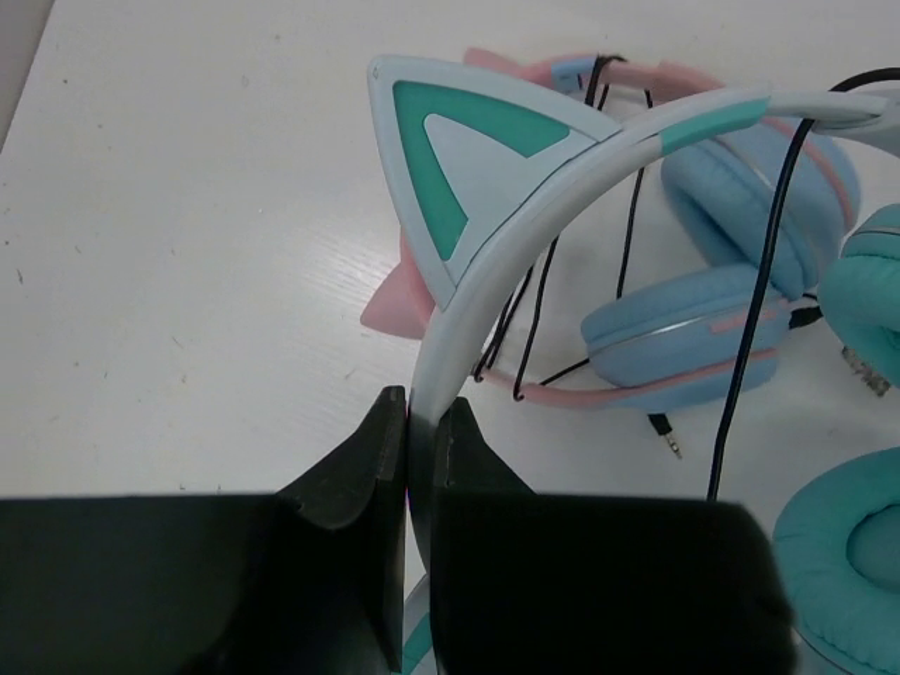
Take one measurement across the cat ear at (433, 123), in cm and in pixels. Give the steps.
True span ≈ 4.2 cm
Edges: (372, 63), (520, 208)
Apparent span = √((520 - 372)² + (208 - 63)²) = 207 px
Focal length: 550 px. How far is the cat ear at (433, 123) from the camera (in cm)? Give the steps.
Depth = focal length × true span / apparent span = 550 × 4.2 / 207 = 11.2 cm
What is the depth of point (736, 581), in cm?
3.1
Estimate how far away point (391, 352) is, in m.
0.324
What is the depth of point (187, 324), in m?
0.347
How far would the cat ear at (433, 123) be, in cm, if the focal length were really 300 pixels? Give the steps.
Depth = focal length × true span / apparent span = 300 × 4.2 / 207 = 6.1 cm
